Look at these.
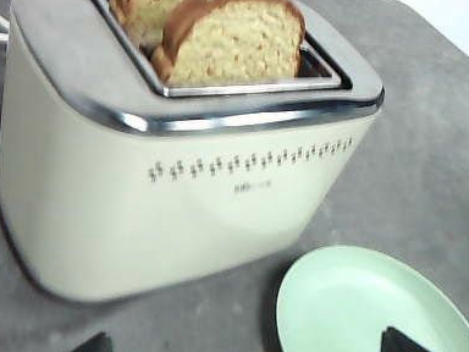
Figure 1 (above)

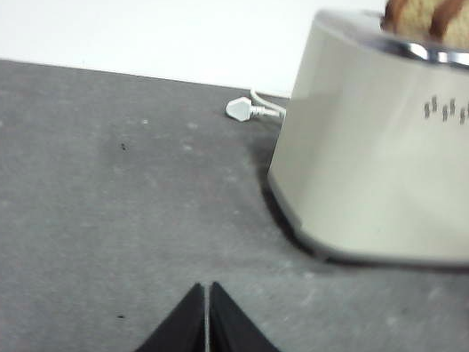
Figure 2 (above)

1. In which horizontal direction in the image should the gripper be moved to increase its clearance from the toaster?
left
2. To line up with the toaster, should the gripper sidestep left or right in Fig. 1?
left
